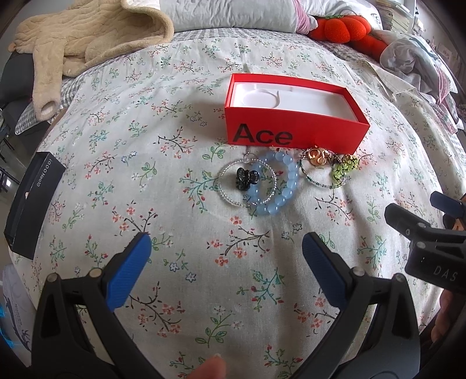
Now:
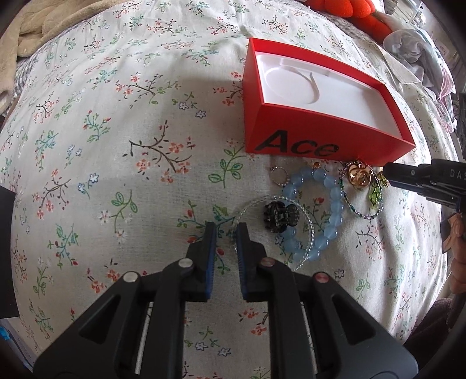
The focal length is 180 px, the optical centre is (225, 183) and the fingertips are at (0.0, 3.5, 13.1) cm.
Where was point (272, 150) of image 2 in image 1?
[245, 141]
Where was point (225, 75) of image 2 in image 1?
[223, 100]
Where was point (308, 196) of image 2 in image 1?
[271, 170]
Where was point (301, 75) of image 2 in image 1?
[269, 93]
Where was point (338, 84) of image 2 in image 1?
[301, 95]
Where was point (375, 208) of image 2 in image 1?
[338, 182]
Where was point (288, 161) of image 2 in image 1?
[259, 150]
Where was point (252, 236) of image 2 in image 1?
[225, 191]
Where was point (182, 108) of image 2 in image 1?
[192, 120]
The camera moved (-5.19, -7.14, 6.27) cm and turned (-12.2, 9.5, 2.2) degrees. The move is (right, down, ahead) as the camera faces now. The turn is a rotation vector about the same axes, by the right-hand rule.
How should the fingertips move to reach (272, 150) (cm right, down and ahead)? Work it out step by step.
In image 1: (245, 141)
Lens distortion: small
With the camera's turn undone = (245, 141) rotated by (12.2, -9.5, -2.2) degrees = (213, 98)
Parallax in x = 213 − 272 = -59 px
Pixels from centre = 213 − 225 = -12 px
Depth = (focal length × move right − pixels from centre × move ahead) ÷ parallax = (180 × (-5.19) − (-12) × 6.27) ÷ (-59) = (-934.2 − (-75.24)) ÷ (-59) = -858.96 ÷ (-59) = 14.6 cm
Right of the camera ≈ 4.0 cm
Down from the camera ≈ -2.8 cm
From the fingertips = (right, down, depth) − fingertips = (4.0, -2.8, 14.6) − (0.0, 3.5, 13.1) = (4.0, -6.3, 1.5) cm
Between the fingers? no
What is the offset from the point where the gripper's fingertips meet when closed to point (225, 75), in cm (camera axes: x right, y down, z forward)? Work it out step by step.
In image 1: (223, 100)
Lens distortion: large, but it mostly cancels out here
With the camera's turn undone = (223, 100) rotated by (12.2, -9.5, -2.2) degrees = (186, 46)
Parallax in x = 186 − 225 = -39 px
Pixels from centre = 186 − 225 = -39 px
Depth = (focal length × move right − pixels from centre × move ahead) ÷ parallax = (180 × (-5.19) − (-39) × 6.27) ÷ (-39) = (-934.2 − (-244.53)) ÷ (-39) = -689.67 ÷ (-39) = 17.7 cm
Right of the camera ≈ 0.0 cm
Down from the camera ≈ -12.3 cm
From the fingertips = (right, down, depth) − fingertips = (0.0, -12.3, 17.7) − (0.0, 3.5, 13.1) = (0.0, -15.8, 4.6) cm
Between the fingers? no
